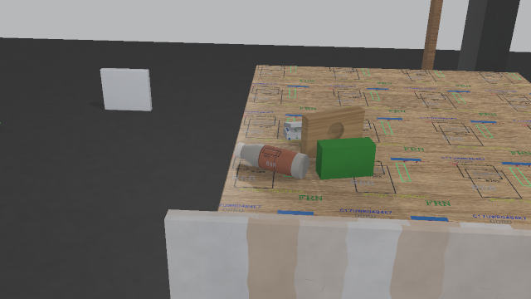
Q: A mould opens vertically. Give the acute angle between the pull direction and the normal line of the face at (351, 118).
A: 90 deg.
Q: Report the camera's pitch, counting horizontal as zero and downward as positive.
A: 25 deg.
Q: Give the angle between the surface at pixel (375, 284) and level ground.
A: 90 deg.
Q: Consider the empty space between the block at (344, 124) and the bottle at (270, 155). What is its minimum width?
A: 54mm.
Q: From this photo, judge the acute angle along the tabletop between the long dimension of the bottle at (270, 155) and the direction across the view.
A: 29 deg.
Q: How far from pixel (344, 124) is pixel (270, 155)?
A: 180mm.
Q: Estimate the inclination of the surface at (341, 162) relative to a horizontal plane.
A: 90 deg.
